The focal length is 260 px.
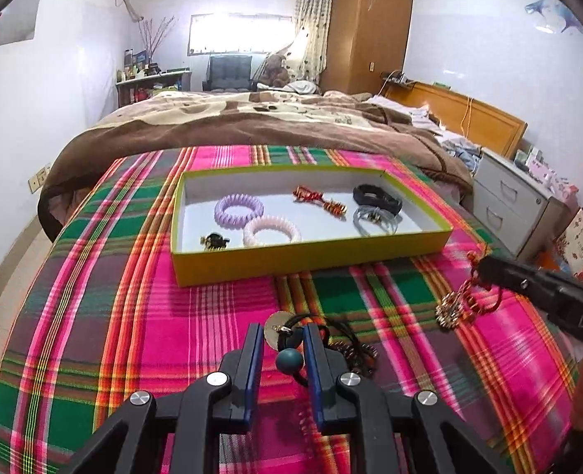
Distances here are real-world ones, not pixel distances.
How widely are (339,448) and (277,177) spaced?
28.4 cm

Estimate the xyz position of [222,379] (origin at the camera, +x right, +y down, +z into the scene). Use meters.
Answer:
(-0.022, 0.046, 0.071)

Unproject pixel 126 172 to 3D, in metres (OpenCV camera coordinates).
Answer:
(-0.251, -0.105, 0.324)

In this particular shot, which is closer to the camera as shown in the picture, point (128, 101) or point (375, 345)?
point (375, 345)

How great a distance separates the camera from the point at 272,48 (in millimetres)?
2296

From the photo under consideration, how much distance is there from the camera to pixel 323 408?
0.209 ft

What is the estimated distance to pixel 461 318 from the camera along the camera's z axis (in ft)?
0.608

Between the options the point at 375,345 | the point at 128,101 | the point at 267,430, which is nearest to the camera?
the point at 267,430

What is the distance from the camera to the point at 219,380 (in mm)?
70

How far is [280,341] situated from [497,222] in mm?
1139

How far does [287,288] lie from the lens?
19.3 centimetres

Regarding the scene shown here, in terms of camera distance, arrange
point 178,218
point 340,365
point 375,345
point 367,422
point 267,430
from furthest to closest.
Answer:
point 178,218
point 375,345
point 267,430
point 340,365
point 367,422

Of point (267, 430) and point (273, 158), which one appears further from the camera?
point (273, 158)

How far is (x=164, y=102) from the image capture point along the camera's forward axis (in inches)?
40.02

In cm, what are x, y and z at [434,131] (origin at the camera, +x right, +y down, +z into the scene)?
(86.4, -66.7, 128.4)

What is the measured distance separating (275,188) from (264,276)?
14.6 cm

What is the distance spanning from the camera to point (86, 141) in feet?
1.897

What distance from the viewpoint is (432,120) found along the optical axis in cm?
151.8

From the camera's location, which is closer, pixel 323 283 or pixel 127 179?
pixel 323 283

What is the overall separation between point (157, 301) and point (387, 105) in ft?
6.759

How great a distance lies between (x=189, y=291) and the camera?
178mm

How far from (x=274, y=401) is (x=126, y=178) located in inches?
13.88

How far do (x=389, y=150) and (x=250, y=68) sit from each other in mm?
2247
